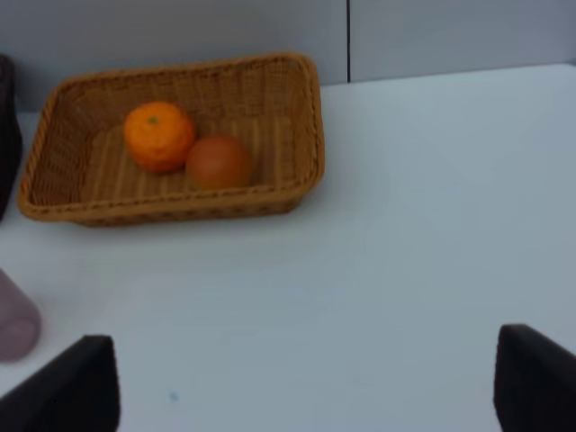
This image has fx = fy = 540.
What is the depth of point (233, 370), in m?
0.47
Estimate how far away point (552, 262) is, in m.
0.50
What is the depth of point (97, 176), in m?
0.60
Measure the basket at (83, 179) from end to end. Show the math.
Actual span ≈ 29.3 cm
Endpoints: (29, 155), (323, 129)
Span in the image = sqrt((323 - 29)^2 + (155 - 129)^2) = 295 px
